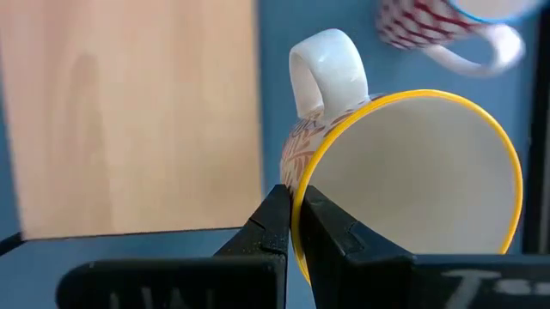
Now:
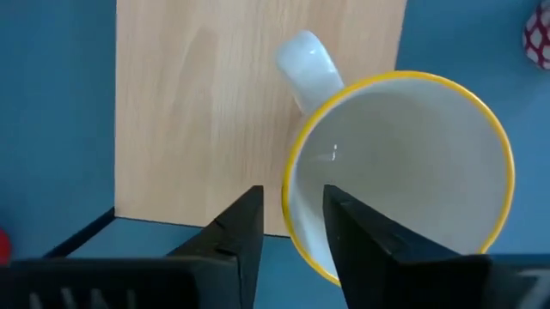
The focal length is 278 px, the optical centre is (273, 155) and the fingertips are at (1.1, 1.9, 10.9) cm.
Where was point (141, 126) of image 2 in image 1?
[39, 151]
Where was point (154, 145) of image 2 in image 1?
[55, 167]
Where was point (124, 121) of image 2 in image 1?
[21, 148]
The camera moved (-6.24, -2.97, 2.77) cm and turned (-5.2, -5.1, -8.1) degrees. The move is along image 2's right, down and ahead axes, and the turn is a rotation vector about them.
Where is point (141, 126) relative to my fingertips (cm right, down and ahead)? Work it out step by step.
In image 1: (39, 151)
Lens distortion: small
Without the rotation = (39, 151) rotated by (5.2, 5.1, 8.1) degrees = (81, 97)
Parallax in x = 81 - 141 = -60 px
Pixels from centre = 81 - 273 = -192 px
Depth = (focal length * move right - pixels from centre * move ahead) / parallax = (278 * (-6.24) - (-192) * 2.77) / (-60) = (-1734.72 - (-531.84)) / (-60) = -1202.88 / (-60) = 20.0 cm
Right of the camera = (x - centre x) * depth / focal length = (141 - 273) * 20.0 / 278 = -9.5 cm
Down from the camera = (y - centre y) * depth / focal length = (126 - 155) * 20.0 / 278 = -2.1 cm
From the fingertips = (right, down, depth) - fingertips = (-9.5, -2.1, 20.0) - (1.1, 1.9, 10.9) = (-10.6, -4.0, 9.1) cm
Between the fingers? no
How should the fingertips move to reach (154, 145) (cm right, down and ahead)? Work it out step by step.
In image 1: (55, 167)
Lens distortion: small
Without the rotation = (55, 167) rotated by (5.2, 5.1, 8.1) degrees = (94, 114)
Parallax in x = 94 - 154 = -60 px
Pixels from centre = 94 - 273 = -179 px
Depth = (focal length * move right - pixels from centre * move ahead) / parallax = (278 * (-6.24) - (-179) * 2.77) / (-60) = (-1734.72 - (-495.83)) / (-60) = -1238.89 / (-60) = 20.6 cm
Right of the camera = (x - centre x) * depth / focal length = (154 - 273) * 20.6 / 278 = -8.8 cm
Down from the camera = (y - centre y) * depth / focal length = (145 - 155) * 20.6 / 278 = -0.7 cm
From the fingertips = (right, down, depth) - fingertips = (-8.8, -0.7, 20.6) - (1.1, 1.9, 10.9) = (-9.9, -2.6, 9.7) cm
Between the fingers? no
